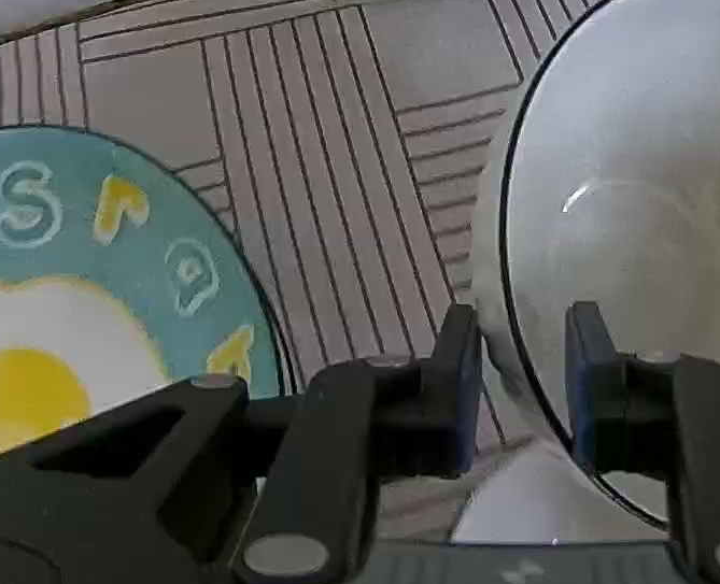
From where the picture was taken, the large white bowl at (714, 215) is about 169 mm away.
Taking depth into account, the striped counter mat at (315, 75) and the large white bowl at (714, 215) are 200 mm apart.
Of the striped counter mat at (315, 75) and the teal plate at (25, 312), the lower depth value goes to the teal plate.
The distance from the camera to point (120, 264) comes out to 275 mm.
Measured from the camera, point (29, 331) is 274 mm away.
Seen from the camera, of point (509, 69) and point (242, 417) the further one is point (509, 69).
Taking point (648, 388) as the reference, point (630, 239) is farther away by 71 mm.
From the teal plate at (25, 312) to point (120, 264) it is 42 mm.
